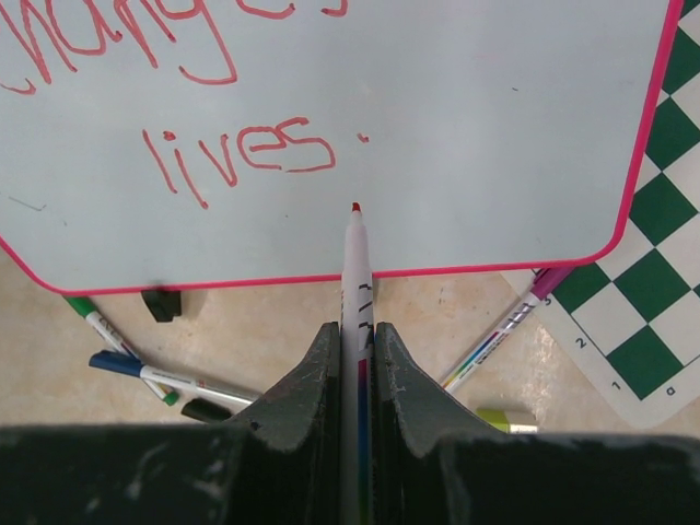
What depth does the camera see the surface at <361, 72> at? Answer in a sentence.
Along the camera's viewing axis, the surface at <361, 72> is 9.2 in out.
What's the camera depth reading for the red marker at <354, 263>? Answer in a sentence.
Relative to the camera, the red marker at <354, 263> sits at a depth of 6.2 in.
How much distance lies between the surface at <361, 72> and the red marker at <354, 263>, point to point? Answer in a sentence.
The vector from the surface at <361, 72> to the red marker at <354, 263> has a length of 4.8 in.
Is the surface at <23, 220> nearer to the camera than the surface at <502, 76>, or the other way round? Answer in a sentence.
Of the surface at <502, 76> and the surface at <23, 220>, the camera is closer to the surface at <502, 76>.
